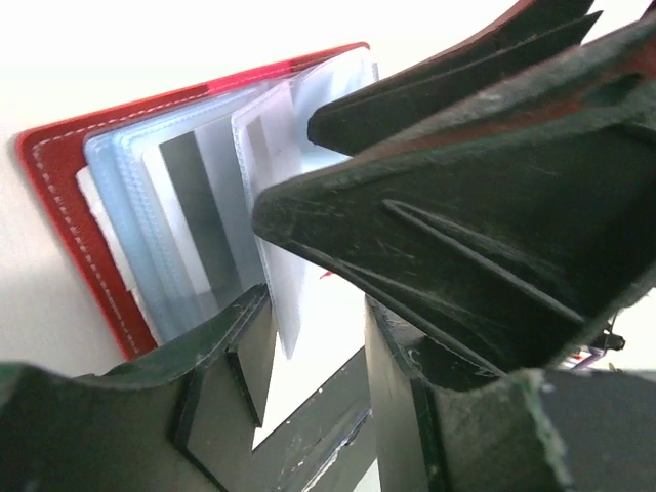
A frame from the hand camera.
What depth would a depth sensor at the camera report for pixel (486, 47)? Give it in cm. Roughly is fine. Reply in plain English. Along the camera's viewing axis, pixel (486, 47) is 13 cm out.
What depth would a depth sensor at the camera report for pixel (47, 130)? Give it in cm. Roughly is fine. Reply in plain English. Along the camera's viewing axis, pixel (47, 130) is 10 cm out.
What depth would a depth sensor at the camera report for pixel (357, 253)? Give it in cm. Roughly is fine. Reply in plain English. Along the camera's viewing axis, pixel (357, 253) is 10 cm out.
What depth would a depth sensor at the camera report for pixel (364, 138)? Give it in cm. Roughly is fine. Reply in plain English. Along the camera's viewing axis, pixel (364, 138) is 16 cm out.
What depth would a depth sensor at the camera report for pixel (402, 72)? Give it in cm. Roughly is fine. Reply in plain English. Along the camera's viewing axis, pixel (402, 72) is 15 cm out.
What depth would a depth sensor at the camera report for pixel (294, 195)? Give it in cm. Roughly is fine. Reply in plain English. Along the camera's viewing axis, pixel (294, 195) is 10 cm out.
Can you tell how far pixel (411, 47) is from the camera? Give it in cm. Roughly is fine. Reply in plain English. The camera is separated from pixel (411, 47) by 24 cm.
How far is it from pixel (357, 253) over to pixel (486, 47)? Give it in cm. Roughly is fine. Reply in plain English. The vector from pixel (357, 253) to pixel (486, 47) has a length of 9 cm.
